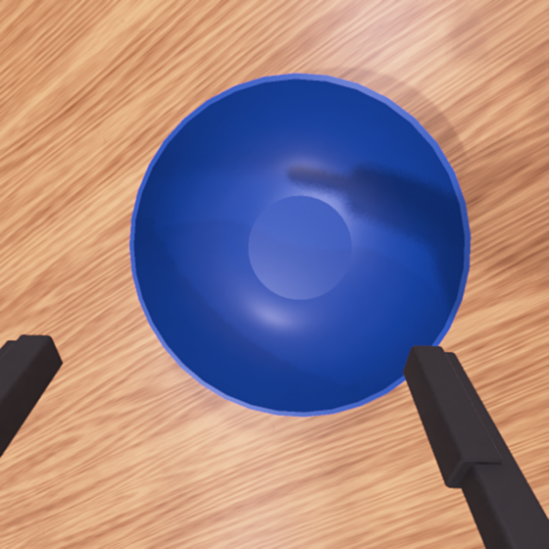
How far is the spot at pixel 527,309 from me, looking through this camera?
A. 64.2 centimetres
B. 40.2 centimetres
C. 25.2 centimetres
C. 25.2 centimetres
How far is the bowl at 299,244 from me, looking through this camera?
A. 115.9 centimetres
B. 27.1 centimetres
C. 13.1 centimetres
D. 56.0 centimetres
B. 27.1 centimetres
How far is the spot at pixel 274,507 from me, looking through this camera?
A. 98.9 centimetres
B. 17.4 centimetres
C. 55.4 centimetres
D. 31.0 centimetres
D. 31.0 centimetres
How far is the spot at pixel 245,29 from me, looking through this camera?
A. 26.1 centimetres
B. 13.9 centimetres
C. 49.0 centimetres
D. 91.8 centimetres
A. 26.1 centimetres
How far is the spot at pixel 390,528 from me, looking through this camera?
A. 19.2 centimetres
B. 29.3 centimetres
B. 29.3 centimetres
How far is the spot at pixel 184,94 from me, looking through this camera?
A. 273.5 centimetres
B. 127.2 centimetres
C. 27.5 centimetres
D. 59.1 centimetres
C. 27.5 centimetres
